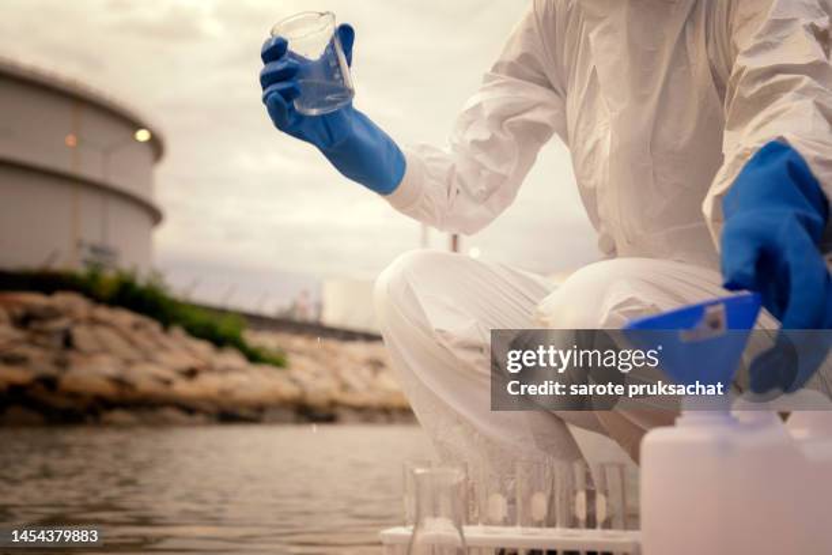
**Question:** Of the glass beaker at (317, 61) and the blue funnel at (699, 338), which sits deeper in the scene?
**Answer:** glass beaker

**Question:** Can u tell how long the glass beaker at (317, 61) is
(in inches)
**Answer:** 4.8

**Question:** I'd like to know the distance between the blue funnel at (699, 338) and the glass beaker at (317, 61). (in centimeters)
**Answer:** 67.5

